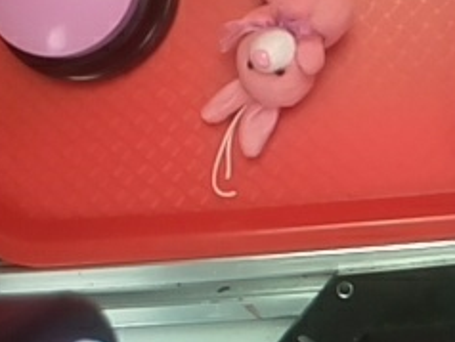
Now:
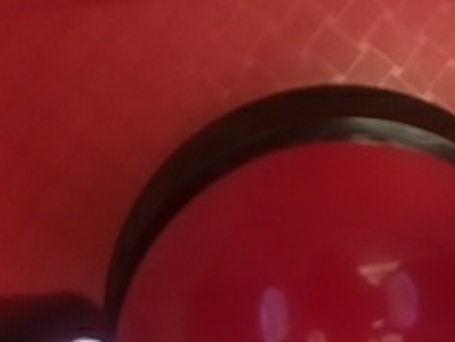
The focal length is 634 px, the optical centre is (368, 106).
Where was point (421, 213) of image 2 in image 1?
out of view
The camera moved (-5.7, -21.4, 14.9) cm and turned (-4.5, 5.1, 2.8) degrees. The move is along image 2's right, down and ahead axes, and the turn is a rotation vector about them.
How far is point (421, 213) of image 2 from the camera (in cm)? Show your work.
Match in image 1: out of view, so can't triangulate
Depth ≈ 9.3 cm
